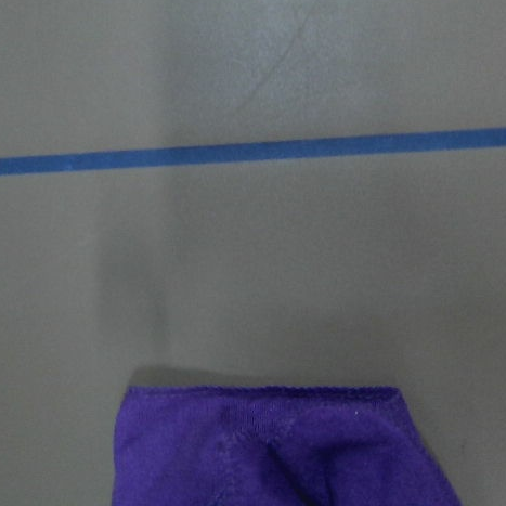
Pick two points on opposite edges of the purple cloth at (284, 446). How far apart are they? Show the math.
True size ≈ 14.4 cm
Endpoints: (115, 446), (423, 446)
Size in the image = 423 - 115 = 308 px
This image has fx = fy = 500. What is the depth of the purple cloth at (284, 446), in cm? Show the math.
Distance = focal length * true size / size in the image = 500 * 14.4 / 308 = 23.4 cm
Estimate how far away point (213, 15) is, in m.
0.276
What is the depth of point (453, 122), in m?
0.256
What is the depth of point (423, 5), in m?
0.264
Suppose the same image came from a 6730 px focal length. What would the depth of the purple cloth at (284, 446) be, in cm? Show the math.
Distance = focal length * true size / size in the image = 6730 * 14.4 / 308 = 314.6 cm
